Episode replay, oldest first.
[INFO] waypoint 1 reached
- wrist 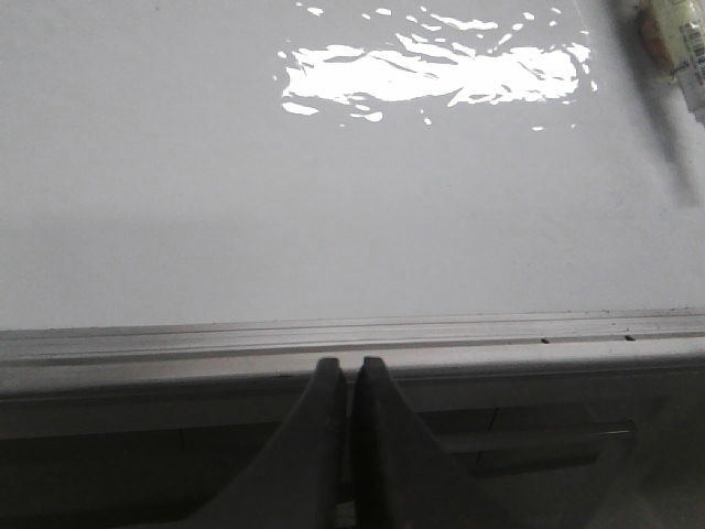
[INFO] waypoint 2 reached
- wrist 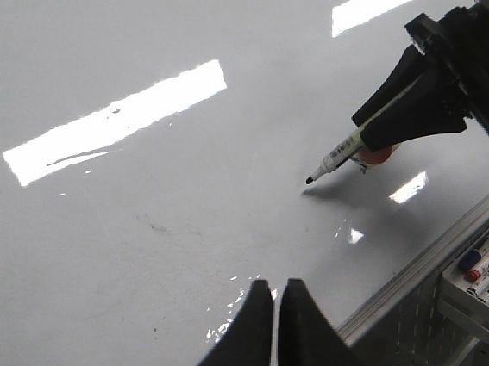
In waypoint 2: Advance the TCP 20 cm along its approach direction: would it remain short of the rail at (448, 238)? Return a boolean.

true

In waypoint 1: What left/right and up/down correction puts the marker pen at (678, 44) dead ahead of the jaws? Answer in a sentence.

To point right at the marker pen at (678, 44), I need to shift 13.0 cm to the right and 6.9 cm up.

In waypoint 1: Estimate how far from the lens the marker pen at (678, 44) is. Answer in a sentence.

The camera is separated from the marker pen at (678, 44) by 21.4 cm.

